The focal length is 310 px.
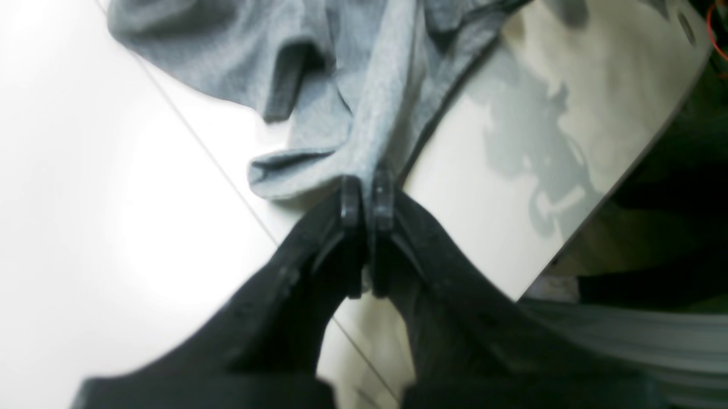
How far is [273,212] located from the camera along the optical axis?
9.51 inches

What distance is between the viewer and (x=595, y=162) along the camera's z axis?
1.136 ft

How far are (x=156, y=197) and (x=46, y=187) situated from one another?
66mm

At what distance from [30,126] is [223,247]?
0.505 ft

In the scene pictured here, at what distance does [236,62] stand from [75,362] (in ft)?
0.757

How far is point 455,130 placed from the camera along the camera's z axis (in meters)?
0.302

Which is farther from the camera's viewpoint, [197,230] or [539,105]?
[539,105]

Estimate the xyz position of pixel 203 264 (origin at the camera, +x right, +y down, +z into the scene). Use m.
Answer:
(-0.119, 0.041, 0.221)

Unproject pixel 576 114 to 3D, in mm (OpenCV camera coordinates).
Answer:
(237, -107, 352)

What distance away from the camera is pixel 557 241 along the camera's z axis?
310 mm

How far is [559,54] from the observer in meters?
0.363

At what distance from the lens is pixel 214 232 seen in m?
0.227

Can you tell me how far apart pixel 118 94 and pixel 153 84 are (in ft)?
0.080

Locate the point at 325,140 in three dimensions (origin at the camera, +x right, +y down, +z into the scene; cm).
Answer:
(-3.7, -5.5, 25.2)

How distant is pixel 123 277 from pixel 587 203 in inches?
16.64

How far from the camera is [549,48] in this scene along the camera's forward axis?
361 millimetres

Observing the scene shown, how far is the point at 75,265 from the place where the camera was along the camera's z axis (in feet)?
0.657

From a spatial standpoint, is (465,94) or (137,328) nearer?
(137,328)

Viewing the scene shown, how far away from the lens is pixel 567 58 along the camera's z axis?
0.367 metres

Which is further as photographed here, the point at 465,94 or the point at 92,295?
the point at 465,94

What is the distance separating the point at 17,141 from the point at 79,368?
15.8 cm
